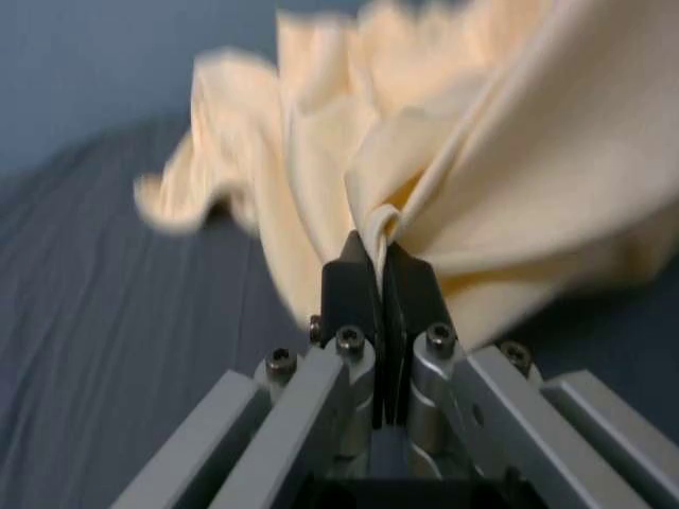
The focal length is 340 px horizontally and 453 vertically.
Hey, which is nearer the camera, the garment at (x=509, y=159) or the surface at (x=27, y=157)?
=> The garment at (x=509, y=159) is the nearer one.
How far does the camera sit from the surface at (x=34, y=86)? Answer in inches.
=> Roughly 22.2 in.
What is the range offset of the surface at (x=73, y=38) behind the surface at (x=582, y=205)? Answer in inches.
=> Just about 15.2 in.
